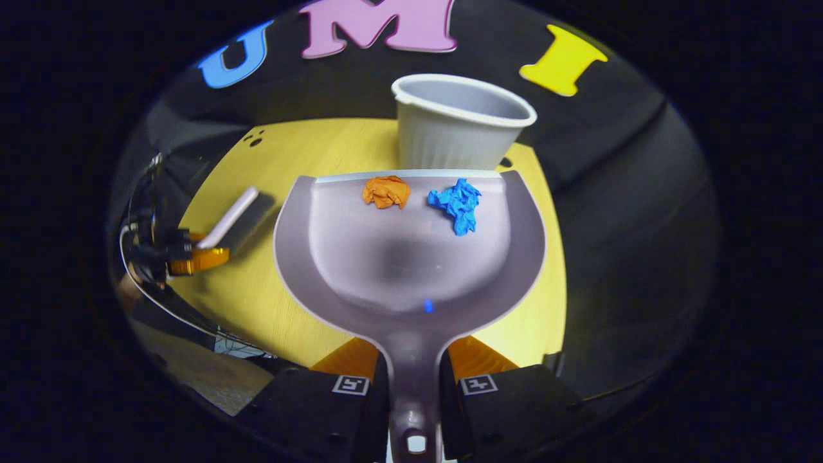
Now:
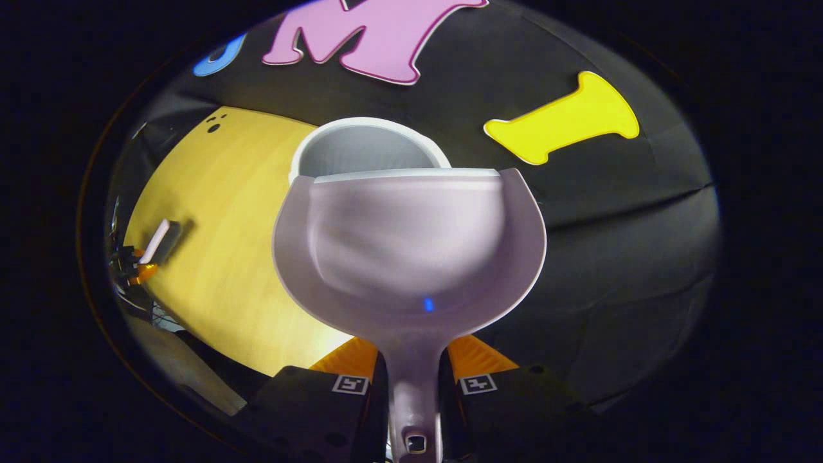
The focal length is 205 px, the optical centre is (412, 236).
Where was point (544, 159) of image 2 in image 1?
[574, 89]
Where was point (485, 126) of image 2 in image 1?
[520, 71]
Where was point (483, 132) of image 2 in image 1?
[520, 77]
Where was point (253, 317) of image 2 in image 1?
hidden
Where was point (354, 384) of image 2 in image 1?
on the gripper
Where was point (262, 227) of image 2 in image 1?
hidden
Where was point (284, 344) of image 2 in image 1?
hidden
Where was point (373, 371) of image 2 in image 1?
on the gripper
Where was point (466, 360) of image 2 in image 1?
on the gripper
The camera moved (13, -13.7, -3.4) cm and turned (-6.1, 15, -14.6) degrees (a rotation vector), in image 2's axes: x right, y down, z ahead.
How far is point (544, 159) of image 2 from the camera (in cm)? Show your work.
Same point in image 1: (574, 89)
Lens distortion: too large to triangulate
Estimated depth ~ 32.2 cm
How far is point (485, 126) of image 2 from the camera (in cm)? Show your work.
Same point in image 1: (520, 71)
Lens distortion: too large to triangulate
Estimated depth ~ 30.8 cm
